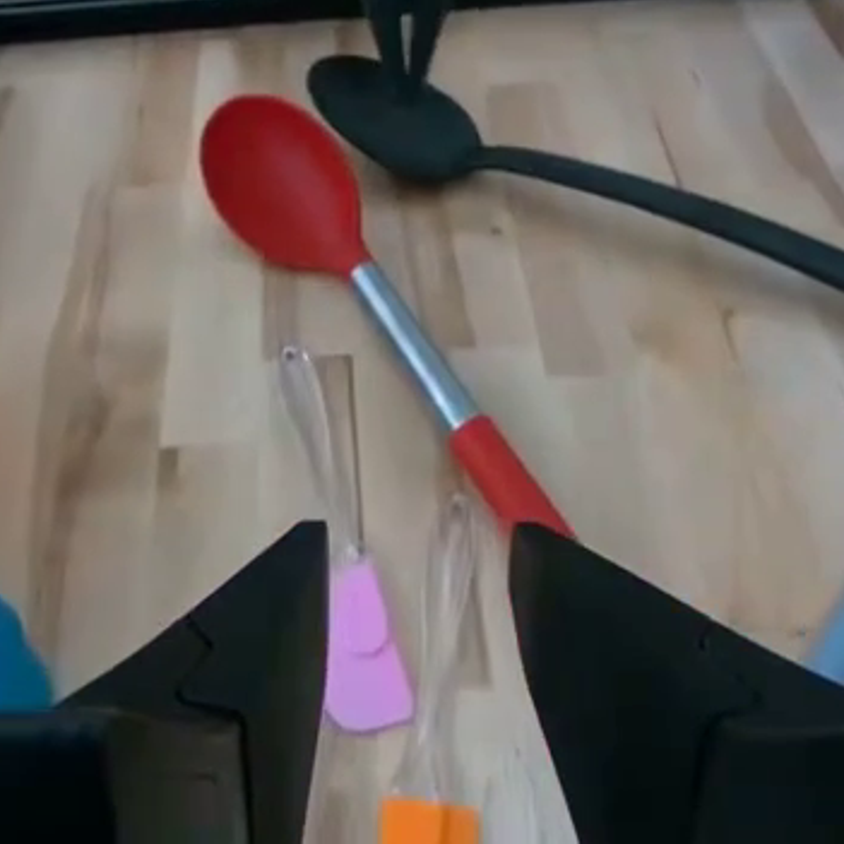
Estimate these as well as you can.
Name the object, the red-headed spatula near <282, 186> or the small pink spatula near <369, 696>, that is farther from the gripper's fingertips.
red-headed spatula
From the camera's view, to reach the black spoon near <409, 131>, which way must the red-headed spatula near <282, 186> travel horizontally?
right
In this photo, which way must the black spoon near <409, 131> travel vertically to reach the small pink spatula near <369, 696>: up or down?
down
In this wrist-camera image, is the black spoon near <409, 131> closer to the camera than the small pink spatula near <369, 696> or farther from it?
farther
